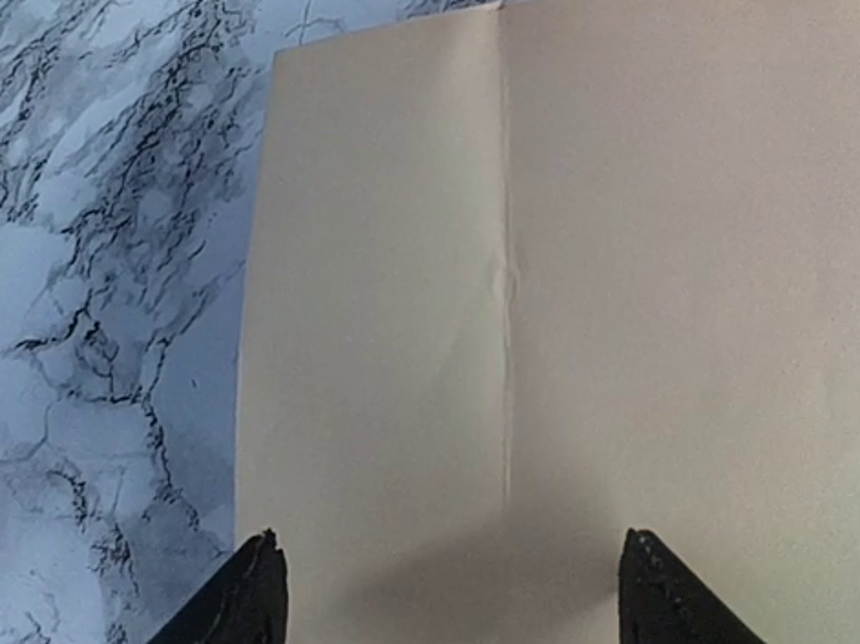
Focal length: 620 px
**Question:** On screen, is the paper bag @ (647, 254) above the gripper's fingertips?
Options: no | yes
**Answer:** yes

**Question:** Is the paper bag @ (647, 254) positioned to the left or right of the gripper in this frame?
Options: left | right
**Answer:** right

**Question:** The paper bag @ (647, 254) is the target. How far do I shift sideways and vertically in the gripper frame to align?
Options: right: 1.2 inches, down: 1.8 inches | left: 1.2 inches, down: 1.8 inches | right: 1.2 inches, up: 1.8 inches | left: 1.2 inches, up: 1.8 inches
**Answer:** right: 1.2 inches, up: 1.8 inches

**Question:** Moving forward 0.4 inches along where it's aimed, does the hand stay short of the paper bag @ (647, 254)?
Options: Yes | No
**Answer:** Yes

